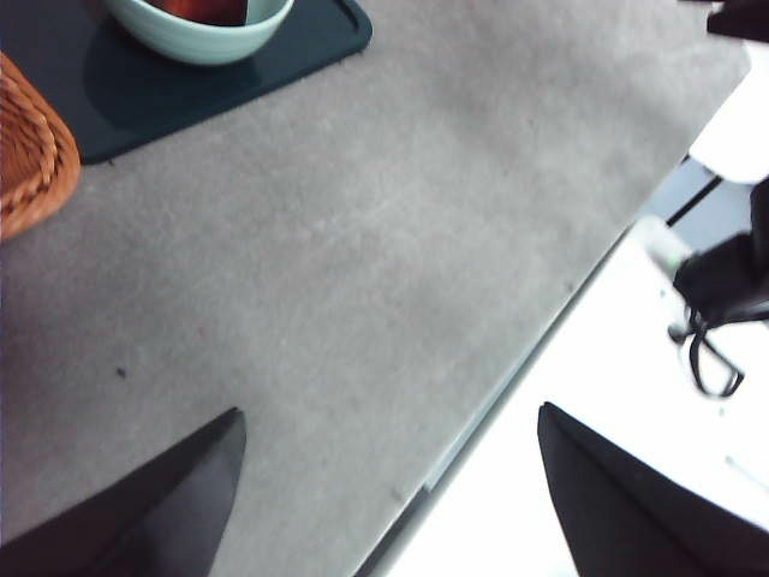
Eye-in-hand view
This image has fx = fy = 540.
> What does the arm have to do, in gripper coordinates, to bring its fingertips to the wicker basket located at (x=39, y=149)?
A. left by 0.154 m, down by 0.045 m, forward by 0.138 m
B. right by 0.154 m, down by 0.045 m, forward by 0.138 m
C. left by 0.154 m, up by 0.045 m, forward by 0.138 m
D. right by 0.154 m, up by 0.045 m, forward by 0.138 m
C
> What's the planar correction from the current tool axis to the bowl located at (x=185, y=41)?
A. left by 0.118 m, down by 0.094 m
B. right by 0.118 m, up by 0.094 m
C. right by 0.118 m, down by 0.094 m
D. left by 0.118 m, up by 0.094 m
D
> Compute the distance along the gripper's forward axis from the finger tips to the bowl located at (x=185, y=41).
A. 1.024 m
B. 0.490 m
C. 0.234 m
C
